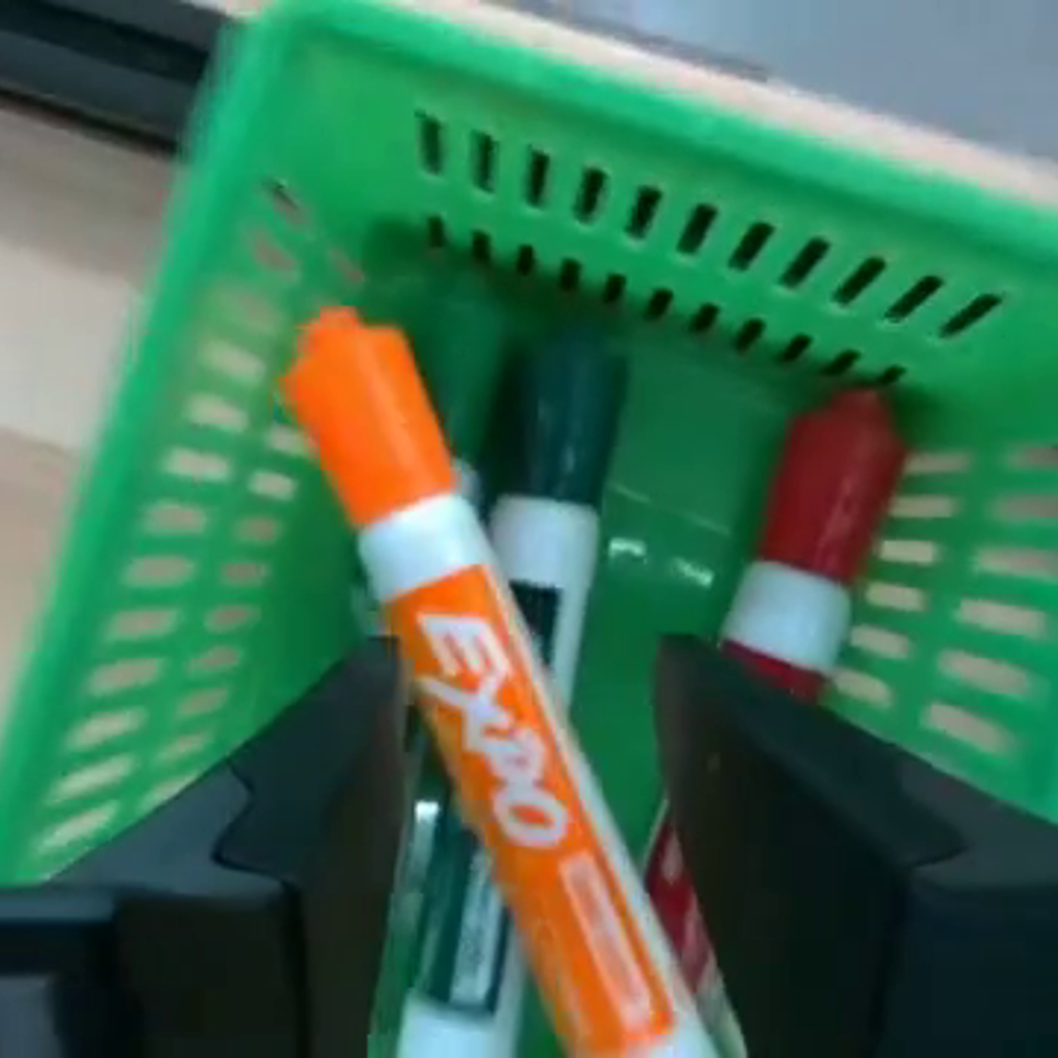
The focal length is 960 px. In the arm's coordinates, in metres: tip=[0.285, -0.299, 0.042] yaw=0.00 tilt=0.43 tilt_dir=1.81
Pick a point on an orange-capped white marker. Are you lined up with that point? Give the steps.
Orange-capped white marker: at (477, 706)
Spot straight below the gripper: (549, 673)
Error right in the picture ≈ -0.009 m
Error up in the picture ≈ -0.004 m
Picture right, in the arm's axes = (cos(yaw), sin(yaw)) = (cos(0.00), sin(0.00)) = (1.000, 0.000)
Picture up, in the arm's axes = (-sin(yaw), cos(yaw)) = (0.000, 1.000)
Move = error right · picture right + error up · picture up = -0.009 · (1.000, 0.000) + (-0.004) · (0.000, 1.000) = (-0.009, -0.004) m
New position = tip + move = (0.285, -0.299) + (-0.009, -0.004) = (0.276, -0.303) m
Length of the move = √((-0.009)² + (-0.004)²) = 0.010 m
Lined up (within 0.02 m)? 0.010 < 0.02, so yes
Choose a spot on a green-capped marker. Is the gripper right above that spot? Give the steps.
Green-capped marker: at (551, 474)
Spot straight below the gripper: (549, 673)
Error right in the picture ≈ 0.000 m
Error up in the picture ≈ 0.027 m
Picture right, in the arm's axes = (cos(yaw), sin(yaw)) = (cos(0.00), sin(0.00)) = (1.000, 0.000)
Picture up, in the arm's axes = (-sin(yaw), cos(yaw)) = (0.000, 1.000)
Move = error right · picture right + error up · picture up = 0.000 · (1.000, 0.000) + 0.027 · (0.000, 1.000) = (0.000, 0.027) m
New position = tip + move = (0.285, -0.299) + (0.000, 0.027) = (0.285, -0.272) m
Length of the move = √(0.000² + 0.027²) = 0.027 m
Lined up (within 0.02 m)? 0.027 ≥ 0.02, so no
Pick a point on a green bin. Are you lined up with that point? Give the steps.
Green bin: at (697, 121)
Spot straight below the gripper: (549, 673)
Error right in the picture ≈ 0.016 m
Error up in the picture ≈ 0.061 m
Picture right, in the arm's axes = (cos(yaw), sin(yaw)) = (cos(0.00), sin(0.00)) = (1.000, 0.000)
Picture up, in the arm's axes = (-sin(yaw), cos(yaw)) = (0.000, 1.000)
Move = error right · picture right + error up · picture up = 0.016 · (1.000, 0.000) + 0.061 · (0.000, 1.000) = (0.016, 0.061) m
New position = tip + move = (0.285, -0.299) + (0.016, 0.061) = (0.301, -0.238) m
Length of the move = √(0.016² + 0.061²) = 0.063 m
Lined up (within 0.02 m)? 0.063 ≥ 0.02, so no
